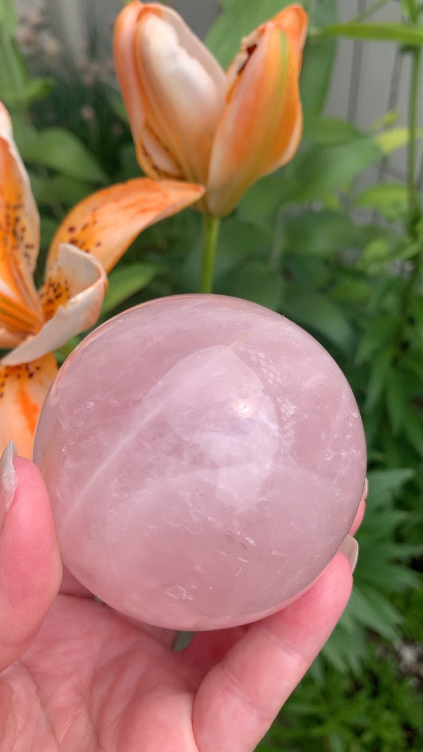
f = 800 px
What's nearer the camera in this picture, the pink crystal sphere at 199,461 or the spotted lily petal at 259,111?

the pink crystal sphere

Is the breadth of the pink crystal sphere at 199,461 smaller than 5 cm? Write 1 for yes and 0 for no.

0

